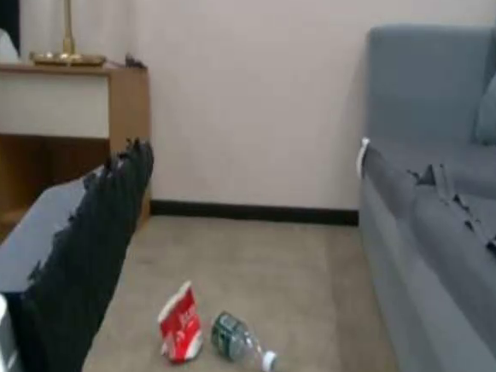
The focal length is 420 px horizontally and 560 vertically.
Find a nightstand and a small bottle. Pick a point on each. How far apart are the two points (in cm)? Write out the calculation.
Nightstand: at (59, 119), depth ~ 129.2 cm
Small bottle: at (236, 341), depth ~ 86.4 cm
Difference across the image ~ 71.5 cm
Depth difference = 129.2 - 86.4 = 42.8 cm
Straight-line distance = sqrt(difference across the image**2 + depth difference**2) = sqrt(71.5**2 + 42.8**2) = 83.3 cm
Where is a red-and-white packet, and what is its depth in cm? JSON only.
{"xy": [178, 322], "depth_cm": 90.5}
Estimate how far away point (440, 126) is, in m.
1.42
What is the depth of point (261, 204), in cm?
165.5
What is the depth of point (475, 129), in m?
1.39
